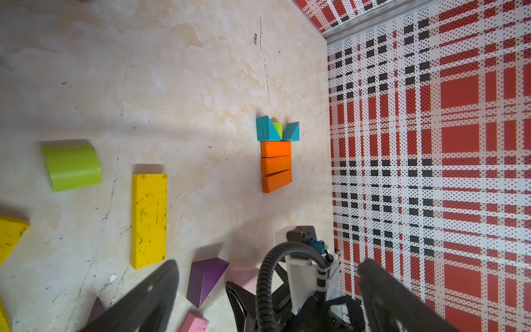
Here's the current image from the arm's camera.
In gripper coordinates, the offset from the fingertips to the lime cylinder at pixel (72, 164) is 156 mm left, 21 mm up and 70 mm forward.
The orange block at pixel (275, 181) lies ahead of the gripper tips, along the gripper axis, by 253 mm.
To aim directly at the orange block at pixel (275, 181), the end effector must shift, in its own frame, down.
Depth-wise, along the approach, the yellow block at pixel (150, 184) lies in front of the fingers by 102 mm.
